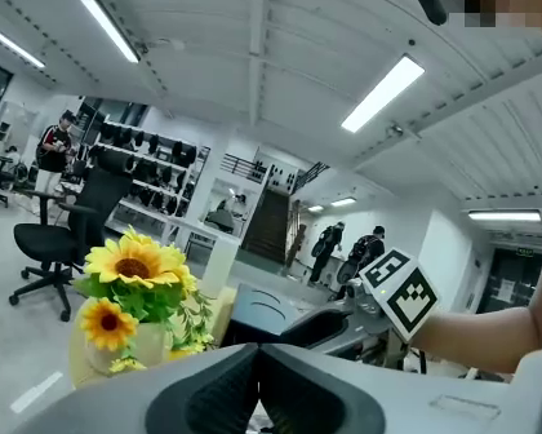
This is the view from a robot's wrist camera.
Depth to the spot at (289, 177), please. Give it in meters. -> 5.40 metres
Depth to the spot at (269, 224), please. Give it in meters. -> 5.25 metres
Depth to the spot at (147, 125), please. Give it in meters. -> 4.91 metres
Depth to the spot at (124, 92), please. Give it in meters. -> 3.17 metres
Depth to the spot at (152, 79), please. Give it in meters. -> 2.79 metres
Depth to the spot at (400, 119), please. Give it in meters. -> 2.20 metres
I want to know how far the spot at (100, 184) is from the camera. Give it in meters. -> 1.11 metres
